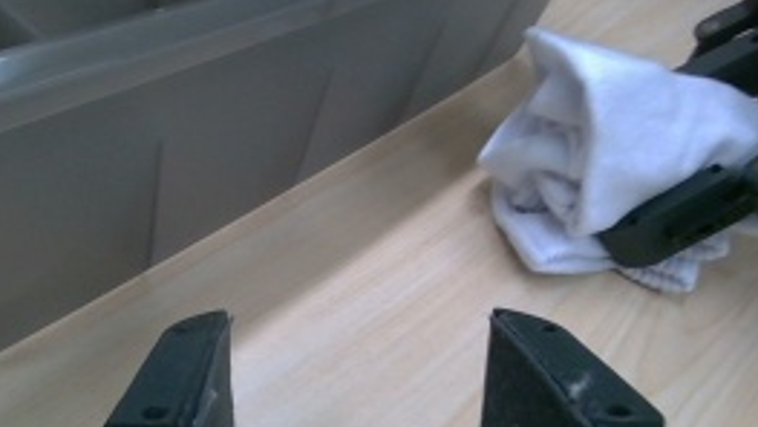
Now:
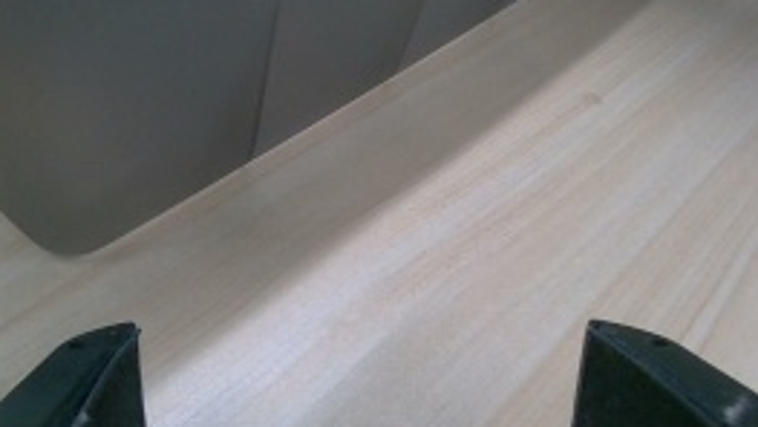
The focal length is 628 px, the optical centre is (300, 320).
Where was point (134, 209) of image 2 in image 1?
[28, 318]
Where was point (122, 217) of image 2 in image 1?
[17, 326]
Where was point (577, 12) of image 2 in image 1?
[467, 131]
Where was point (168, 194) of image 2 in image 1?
[64, 303]
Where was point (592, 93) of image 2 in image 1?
[476, 206]
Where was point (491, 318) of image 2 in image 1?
[367, 421]
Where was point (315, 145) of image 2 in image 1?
[213, 254]
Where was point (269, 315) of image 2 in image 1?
hidden
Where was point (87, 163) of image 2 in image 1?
out of view
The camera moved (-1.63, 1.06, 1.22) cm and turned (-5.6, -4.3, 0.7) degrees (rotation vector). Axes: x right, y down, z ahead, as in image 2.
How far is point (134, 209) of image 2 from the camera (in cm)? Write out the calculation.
In image 1: (28, 318)
Lens distortion: small
Without the rotation = (28, 318) rotated by (5.6, 4.3, -0.7) degrees = (81, 260)
Disparity in x = 81 - 134 = -53 px
Pixels from centre = 81 - 300 = -219 px
Depth = (focal length · move right - pixels from centre · move ahead) / disparity = (628 · (-1.63) - (-219) · 1.22) / (-53) = (-1023.64 - (-267.18)) / (-53) = -756.46 / (-53) = 14.3 cm
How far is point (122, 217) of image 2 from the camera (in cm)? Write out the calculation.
In image 1: (17, 326)
Lens distortion: small
Without the rotation = (17, 326) rotated by (5.6, 4.3, -0.7) degrees = (71, 268)
Disparity in x = 71 - 122 = -51 px
Pixels from centre = 71 - 300 = -229 px
Depth = (focal length · move right - pixels from centre · move ahead) / disparity = (628 · (-1.63) - (-229) · 1.22) / (-51) = (-1023.64 - (-279.38)) / (-51) = -744.26 / (-51) = 14.6 cm
